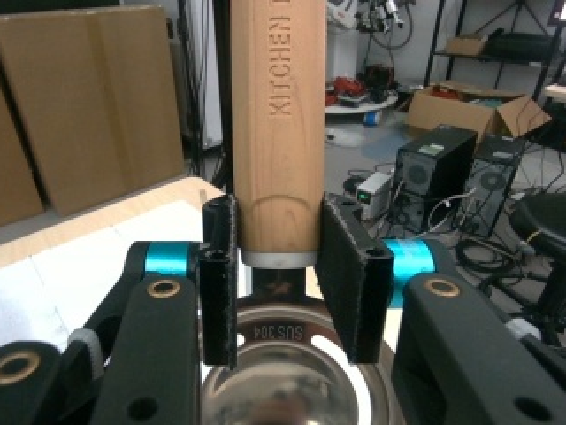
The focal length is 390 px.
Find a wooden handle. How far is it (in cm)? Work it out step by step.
Pixel: (276, 25)
Endpoints: (234, 134), (322, 134)
Size in the image = 322 - 234 = 88 px
True size ≈ 2.3 cm
Depth = focal length * true size / size in the image = 390 * 2.3 / 88 = 10.2 cm
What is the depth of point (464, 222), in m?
1.574
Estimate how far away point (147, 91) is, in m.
1.958
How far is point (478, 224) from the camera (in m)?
1.559
